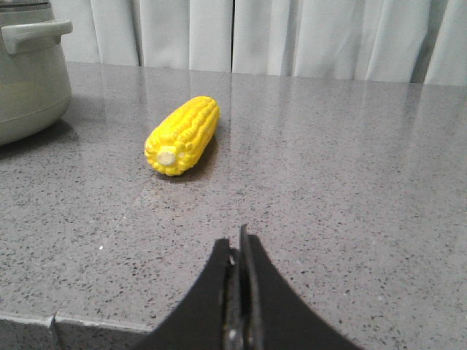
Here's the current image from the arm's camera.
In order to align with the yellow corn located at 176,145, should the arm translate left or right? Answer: Left.
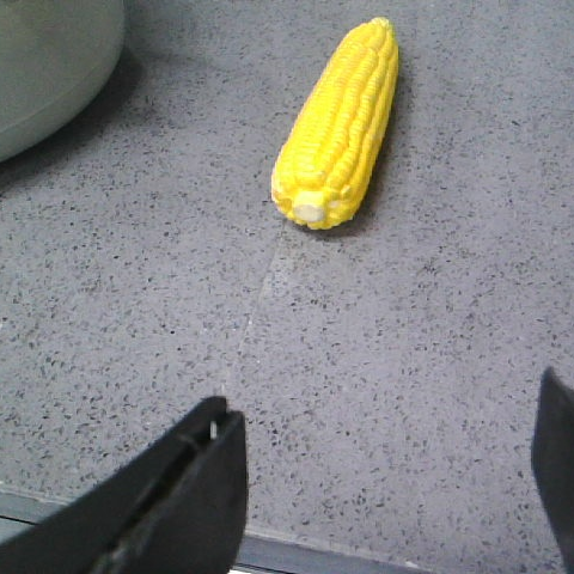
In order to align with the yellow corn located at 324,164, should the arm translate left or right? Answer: Left.
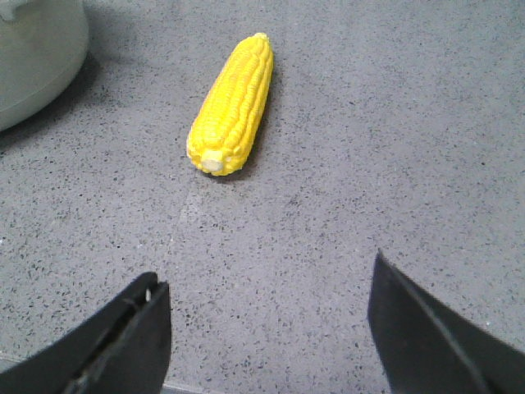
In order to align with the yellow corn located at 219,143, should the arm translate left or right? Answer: Left.
